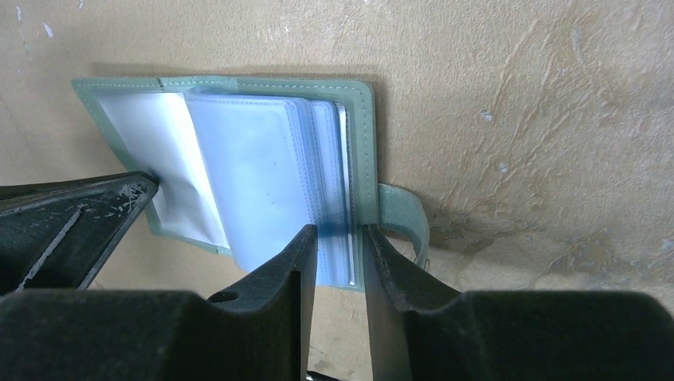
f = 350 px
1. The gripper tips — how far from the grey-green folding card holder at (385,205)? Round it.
2 centimetres
